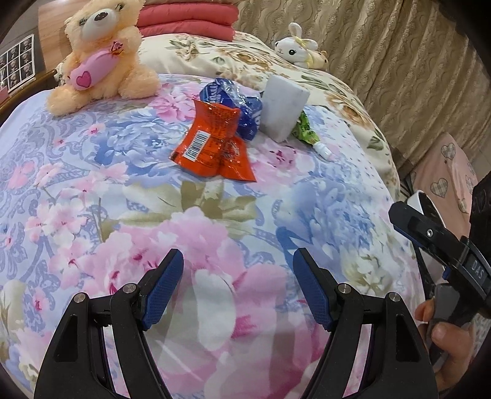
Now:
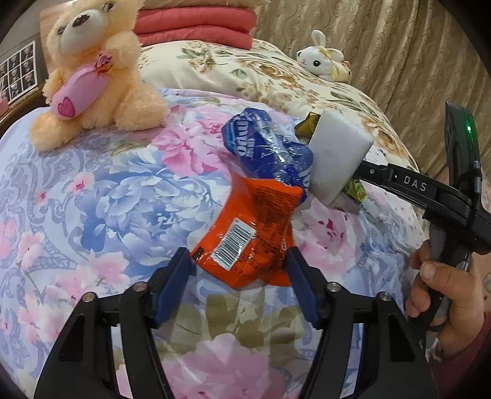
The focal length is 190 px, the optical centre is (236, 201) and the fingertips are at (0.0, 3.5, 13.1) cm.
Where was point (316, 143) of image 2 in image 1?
[266, 96]
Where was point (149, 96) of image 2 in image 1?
[148, 72]
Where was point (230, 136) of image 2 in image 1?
[205, 95]
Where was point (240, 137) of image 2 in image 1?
[212, 95]
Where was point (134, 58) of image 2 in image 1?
[137, 46]
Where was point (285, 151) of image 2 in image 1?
[240, 100]
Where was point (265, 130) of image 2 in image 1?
[229, 89]
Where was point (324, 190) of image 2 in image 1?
[274, 130]
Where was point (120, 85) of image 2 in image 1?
[125, 65]
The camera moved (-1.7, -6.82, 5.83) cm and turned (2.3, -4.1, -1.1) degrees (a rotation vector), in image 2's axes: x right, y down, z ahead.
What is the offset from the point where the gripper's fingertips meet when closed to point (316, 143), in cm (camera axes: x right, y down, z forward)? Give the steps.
In image 1: (266, 96)
Lens distortion: too large to triangulate
Depth by eye ≈ 15.0 cm
Right of the camera ≈ 7.0 cm
Down from the camera ≈ -5.1 cm
From the fingertips = (right, down, depth) - fingertips = (7.0, -5.1, 15.0) - (0.0, 3.5, 13.1) = (7.0, -8.6, 1.9) cm
If I closed now, would that point be between the fingertips? no
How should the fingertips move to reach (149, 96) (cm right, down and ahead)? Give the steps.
In image 1: (148, 72)
Lens distortion: too large to triangulate
Depth by eye ≈ 17.2 cm
Right of the camera ≈ -9.7 cm
Down from the camera ≈ -11.7 cm
From the fingertips = (right, down, depth) - fingertips = (-9.7, -11.7, 17.2) - (0.0, 3.5, 13.1) = (-9.7, -15.2, 4.1) cm
If I closed now, would that point be between the fingertips? no
